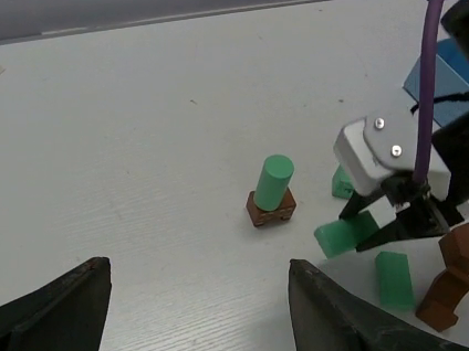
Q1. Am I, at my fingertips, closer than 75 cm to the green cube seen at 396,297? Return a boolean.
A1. True

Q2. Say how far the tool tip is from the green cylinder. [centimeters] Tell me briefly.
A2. About 28.3 cm from the green cylinder.

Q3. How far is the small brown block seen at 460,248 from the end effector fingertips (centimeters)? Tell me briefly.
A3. About 41.0 cm straight-line.

